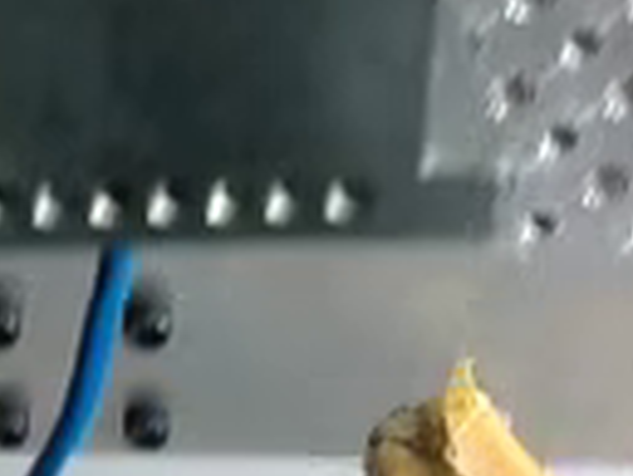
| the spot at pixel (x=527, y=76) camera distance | 0.262 meters. |
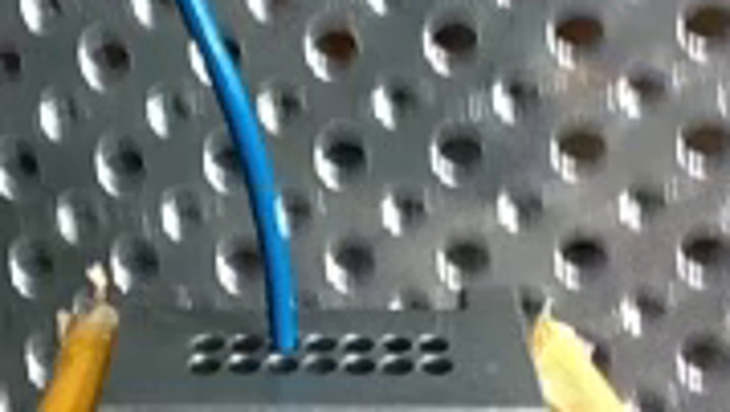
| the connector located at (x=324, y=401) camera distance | 0.108 meters. |
